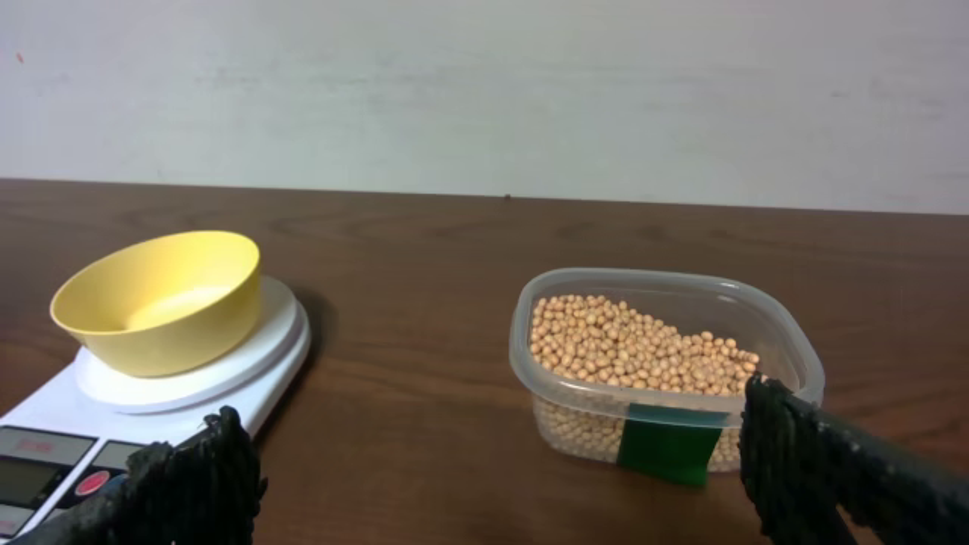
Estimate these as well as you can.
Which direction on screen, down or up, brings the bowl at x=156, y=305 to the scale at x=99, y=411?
down

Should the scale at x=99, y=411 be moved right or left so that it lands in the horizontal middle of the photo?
right

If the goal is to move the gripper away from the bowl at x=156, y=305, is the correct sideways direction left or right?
right

